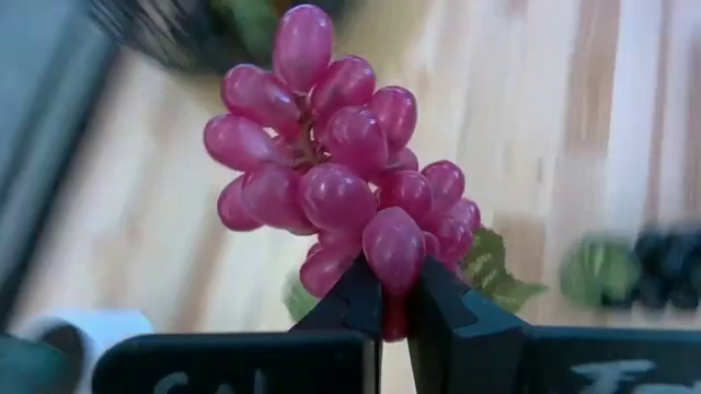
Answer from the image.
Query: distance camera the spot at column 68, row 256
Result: 406mm.
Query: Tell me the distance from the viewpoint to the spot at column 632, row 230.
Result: 309mm.
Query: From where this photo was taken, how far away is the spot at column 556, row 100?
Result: 349mm.
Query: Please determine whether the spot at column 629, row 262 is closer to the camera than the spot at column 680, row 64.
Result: Yes.
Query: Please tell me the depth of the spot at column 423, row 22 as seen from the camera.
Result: 397mm.
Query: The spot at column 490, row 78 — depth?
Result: 367mm.
